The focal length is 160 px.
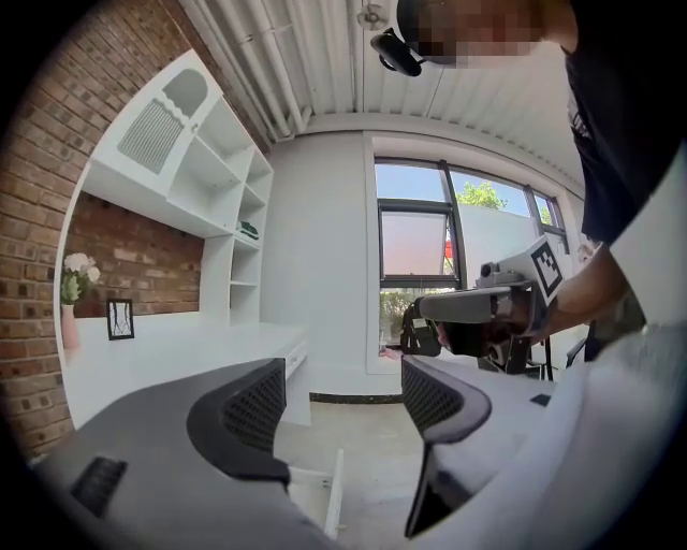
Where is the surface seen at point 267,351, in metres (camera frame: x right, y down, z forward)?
(-0.263, 0.268, 0.495)

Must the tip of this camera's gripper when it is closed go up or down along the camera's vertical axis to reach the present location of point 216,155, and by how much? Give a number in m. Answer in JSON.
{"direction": "up", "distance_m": 0.628}

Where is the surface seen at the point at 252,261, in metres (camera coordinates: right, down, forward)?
(-0.633, -0.087, 1.028)

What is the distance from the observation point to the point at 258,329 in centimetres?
80.7

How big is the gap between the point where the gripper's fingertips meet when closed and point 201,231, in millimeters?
992

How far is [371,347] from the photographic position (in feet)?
3.964

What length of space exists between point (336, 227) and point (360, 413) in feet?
5.080

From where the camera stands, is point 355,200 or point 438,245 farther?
point 438,245

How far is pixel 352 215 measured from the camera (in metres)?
1.361

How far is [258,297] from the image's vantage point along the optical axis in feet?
3.291

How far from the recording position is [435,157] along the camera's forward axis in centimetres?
162.0

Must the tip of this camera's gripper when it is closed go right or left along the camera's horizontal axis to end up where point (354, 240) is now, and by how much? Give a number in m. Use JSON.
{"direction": "right", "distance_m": 0.080}

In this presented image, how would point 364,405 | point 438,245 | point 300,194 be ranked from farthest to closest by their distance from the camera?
1. point 438,245
2. point 300,194
3. point 364,405

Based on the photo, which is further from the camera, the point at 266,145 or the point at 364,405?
the point at 266,145

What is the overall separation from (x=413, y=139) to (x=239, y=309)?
2.356 meters

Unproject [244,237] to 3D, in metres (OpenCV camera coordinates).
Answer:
(-0.593, -0.215, 0.856)

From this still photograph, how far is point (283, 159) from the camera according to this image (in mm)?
1510

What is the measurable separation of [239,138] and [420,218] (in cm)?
181.9

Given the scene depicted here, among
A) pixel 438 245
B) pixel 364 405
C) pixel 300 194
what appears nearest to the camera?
pixel 364 405

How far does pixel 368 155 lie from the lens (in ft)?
4.690

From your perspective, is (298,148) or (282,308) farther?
(298,148)

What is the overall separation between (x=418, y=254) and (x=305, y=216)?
121.7 cm

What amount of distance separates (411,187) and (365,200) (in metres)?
0.786

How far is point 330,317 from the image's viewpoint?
1260 millimetres

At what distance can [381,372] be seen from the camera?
1.171 metres

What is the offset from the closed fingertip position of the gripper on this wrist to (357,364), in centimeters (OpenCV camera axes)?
(10.2, 67.8, 108.8)

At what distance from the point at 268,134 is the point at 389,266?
2.018 meters
